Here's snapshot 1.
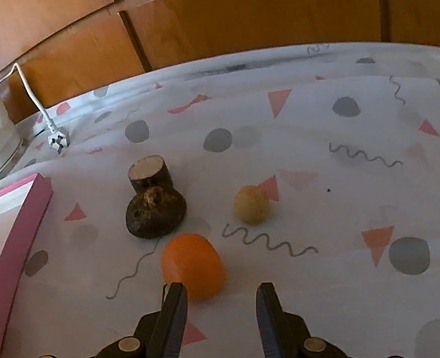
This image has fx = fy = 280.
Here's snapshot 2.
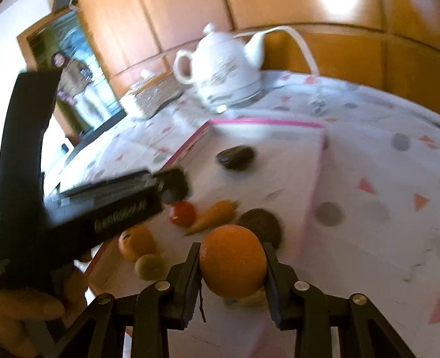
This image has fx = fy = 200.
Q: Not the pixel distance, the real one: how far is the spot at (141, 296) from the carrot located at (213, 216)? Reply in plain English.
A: Roughly 12.7 centimetres.
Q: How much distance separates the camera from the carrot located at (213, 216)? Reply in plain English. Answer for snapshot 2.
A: 18.9 centimetres from the camera.
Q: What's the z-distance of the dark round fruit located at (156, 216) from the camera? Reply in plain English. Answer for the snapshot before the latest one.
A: Maybe 19.6 centimetres.
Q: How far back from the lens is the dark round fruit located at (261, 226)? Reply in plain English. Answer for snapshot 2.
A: I'd say 15.6 centimetres.
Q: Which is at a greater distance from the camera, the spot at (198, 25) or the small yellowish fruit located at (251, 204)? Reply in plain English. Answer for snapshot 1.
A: That would be the spot at (198, 25).
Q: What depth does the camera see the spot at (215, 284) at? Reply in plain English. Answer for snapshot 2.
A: Roughly 8.6 centimetres.
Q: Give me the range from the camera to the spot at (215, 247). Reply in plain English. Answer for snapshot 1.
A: I'd say 18.8 centimetres.
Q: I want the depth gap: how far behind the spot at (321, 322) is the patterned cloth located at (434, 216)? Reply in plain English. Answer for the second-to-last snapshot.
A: It's 2.6 centimetres deeper.
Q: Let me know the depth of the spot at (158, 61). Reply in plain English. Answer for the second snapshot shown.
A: About 70.2 centimetres from the camera.
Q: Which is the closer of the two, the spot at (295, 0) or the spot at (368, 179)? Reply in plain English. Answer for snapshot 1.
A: The spot at (368, 179) is nearer.
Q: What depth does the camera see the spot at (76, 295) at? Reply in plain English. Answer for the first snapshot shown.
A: Close to 17.7 centimetres.
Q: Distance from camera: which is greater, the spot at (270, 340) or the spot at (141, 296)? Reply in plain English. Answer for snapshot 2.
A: The spot at (270, 340) is the farther one.
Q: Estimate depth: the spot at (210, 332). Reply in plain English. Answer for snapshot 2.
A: That's 12.2 centimetres.
